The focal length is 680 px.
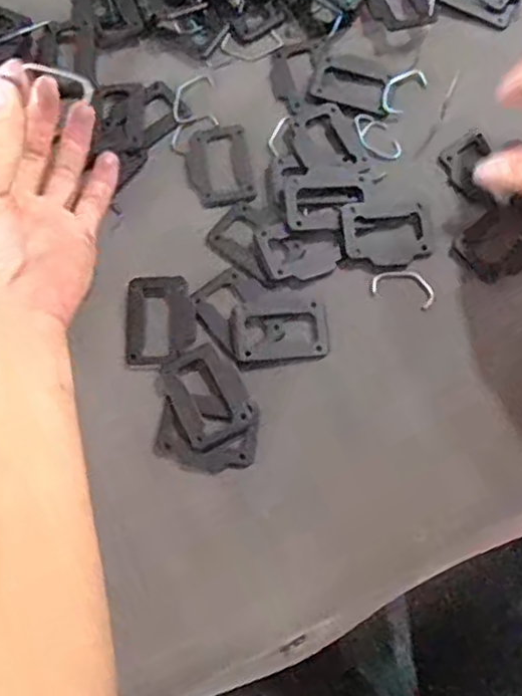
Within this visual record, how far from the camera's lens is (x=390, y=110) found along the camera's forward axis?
0.415m

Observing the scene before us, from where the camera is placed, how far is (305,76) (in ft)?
1.399

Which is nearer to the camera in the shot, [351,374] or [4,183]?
[4,183]

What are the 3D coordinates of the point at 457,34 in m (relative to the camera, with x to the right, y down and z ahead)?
(0.126, -0.201, 0.430)

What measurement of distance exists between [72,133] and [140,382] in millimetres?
138

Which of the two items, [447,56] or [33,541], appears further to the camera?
[447,56]

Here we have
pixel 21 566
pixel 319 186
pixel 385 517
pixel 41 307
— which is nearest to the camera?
pixel 21 566

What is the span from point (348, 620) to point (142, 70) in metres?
0.346

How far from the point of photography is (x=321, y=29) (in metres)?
0.438

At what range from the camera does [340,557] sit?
347 millimetres

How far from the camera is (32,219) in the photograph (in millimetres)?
328

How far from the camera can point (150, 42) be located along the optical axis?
0.436m

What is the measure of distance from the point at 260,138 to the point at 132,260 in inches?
4.37

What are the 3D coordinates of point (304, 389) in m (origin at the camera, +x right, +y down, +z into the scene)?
(0.024, 0.022, 0.365)

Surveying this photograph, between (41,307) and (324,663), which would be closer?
(41,307)

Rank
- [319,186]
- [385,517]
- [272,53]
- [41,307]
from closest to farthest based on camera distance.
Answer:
1. [41,307]
2. [385,517]
3. [319,186]
4. [272,53]

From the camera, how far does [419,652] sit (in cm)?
45.3

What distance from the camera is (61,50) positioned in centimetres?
43.8

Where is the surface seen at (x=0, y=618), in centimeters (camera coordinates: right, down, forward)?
(-9.0, 9.4, 24.2)

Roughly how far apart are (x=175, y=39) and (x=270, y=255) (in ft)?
0.547

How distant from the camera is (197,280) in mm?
384

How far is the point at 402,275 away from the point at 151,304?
0.142 m

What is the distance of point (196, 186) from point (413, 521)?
22.7 cm
